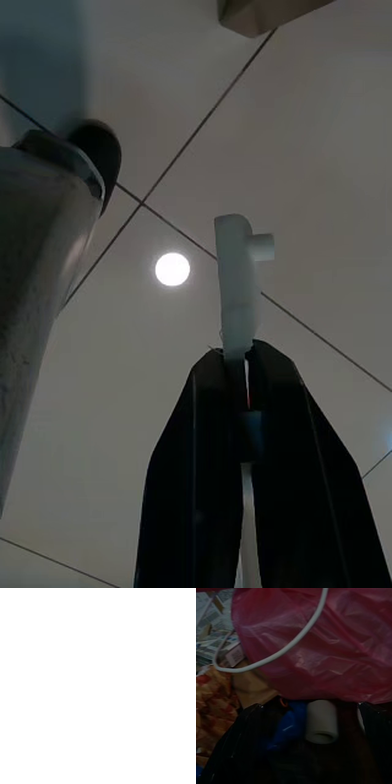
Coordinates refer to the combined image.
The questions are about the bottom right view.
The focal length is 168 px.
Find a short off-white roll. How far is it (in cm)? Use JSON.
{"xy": [321, 722], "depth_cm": 15.8}
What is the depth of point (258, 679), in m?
0.189
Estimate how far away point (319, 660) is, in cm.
14.1
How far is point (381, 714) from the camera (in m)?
0.084
